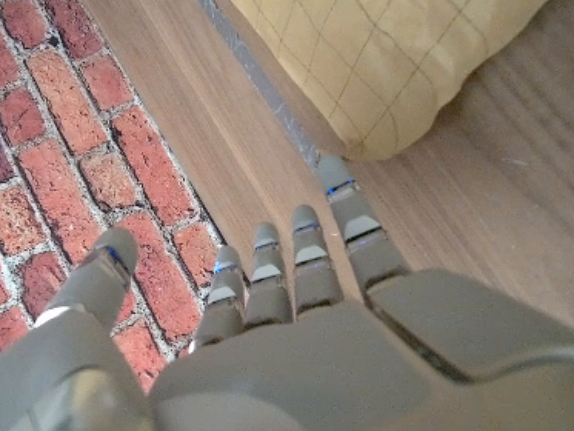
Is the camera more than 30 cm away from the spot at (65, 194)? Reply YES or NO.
YES

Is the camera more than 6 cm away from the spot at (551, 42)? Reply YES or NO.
YES

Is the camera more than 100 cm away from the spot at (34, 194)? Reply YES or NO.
NO

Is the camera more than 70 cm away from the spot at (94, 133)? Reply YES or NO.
NO

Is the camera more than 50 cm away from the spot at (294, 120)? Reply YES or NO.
NO

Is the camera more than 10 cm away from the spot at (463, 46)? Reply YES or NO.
YES

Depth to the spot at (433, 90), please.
17.5 cm

